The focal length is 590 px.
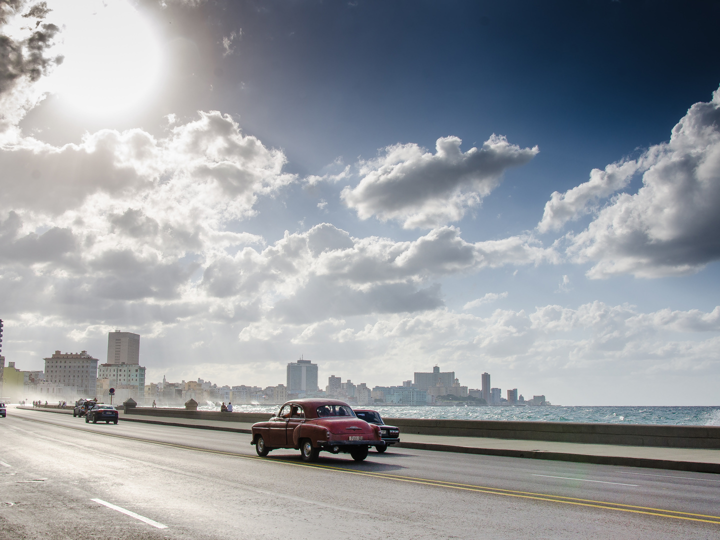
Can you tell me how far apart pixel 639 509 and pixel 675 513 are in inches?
19.1

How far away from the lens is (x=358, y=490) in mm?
10641

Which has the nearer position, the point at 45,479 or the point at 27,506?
the point at 27,506

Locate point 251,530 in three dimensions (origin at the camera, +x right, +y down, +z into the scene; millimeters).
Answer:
(-1347, 3224, 7240)

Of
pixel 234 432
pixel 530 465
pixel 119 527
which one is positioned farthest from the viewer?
pixel 234 432

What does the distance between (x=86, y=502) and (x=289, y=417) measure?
795 cm

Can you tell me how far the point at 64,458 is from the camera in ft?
54.3

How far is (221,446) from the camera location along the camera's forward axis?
21.6m

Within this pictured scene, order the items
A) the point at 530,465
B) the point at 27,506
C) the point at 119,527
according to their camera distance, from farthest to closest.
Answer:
the point at 530,465
the point at 27,506
the point at 119,527

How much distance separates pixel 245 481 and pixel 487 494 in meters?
4.77

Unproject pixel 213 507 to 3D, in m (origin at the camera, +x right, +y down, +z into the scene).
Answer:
(-2.22, 3.60, 8.85)

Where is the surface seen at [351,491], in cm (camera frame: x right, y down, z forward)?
(-15, 399, 1058)

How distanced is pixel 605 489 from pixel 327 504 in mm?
5551

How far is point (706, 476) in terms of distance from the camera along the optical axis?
1409 centimetres

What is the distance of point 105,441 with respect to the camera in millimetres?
23652

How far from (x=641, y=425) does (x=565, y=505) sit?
1323 centimetres

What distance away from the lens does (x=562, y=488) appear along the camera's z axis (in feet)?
37.0

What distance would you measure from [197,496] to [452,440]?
15317 mm

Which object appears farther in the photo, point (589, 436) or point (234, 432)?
point (234, 432)

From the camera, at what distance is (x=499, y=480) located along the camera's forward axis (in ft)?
40.4

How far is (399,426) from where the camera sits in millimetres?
29045

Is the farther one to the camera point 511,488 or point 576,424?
point 576,424

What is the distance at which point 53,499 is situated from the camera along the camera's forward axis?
31.6 ft
